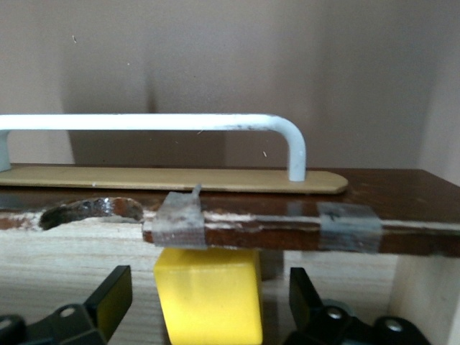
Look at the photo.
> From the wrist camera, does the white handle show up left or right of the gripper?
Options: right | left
left
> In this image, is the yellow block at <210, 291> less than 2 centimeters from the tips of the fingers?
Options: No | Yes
No
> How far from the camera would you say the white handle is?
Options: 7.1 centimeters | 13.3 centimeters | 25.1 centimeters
13.3 centimeters
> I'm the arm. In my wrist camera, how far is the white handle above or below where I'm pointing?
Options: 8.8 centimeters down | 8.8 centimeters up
8.8 centimeters up
